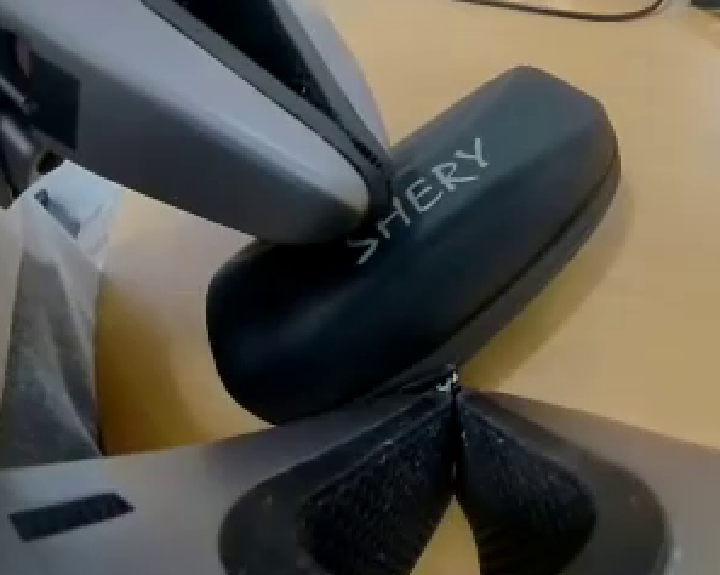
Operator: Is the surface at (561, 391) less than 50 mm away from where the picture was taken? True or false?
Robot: False
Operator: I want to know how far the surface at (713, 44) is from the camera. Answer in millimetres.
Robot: 130 mm
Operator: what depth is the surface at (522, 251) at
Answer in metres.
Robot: 0.094 m
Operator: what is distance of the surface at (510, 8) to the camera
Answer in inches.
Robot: 8.4 in
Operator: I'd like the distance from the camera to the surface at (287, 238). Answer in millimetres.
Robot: 85 mm
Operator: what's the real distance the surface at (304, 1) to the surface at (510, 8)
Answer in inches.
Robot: 8.5 in
